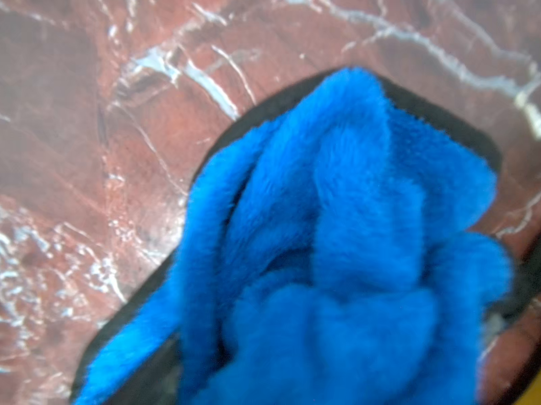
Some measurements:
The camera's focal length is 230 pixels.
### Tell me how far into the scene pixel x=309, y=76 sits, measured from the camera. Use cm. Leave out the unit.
7.7

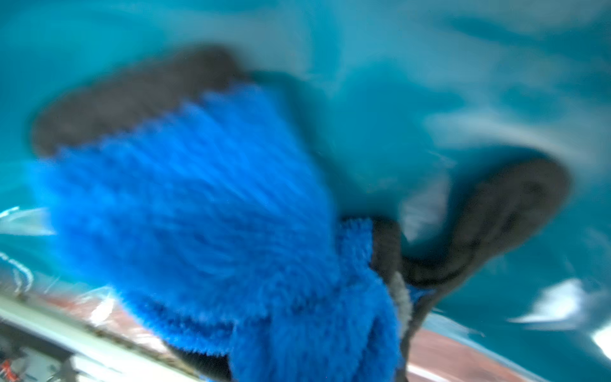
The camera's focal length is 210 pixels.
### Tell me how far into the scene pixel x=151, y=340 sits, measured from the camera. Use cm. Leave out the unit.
17.5

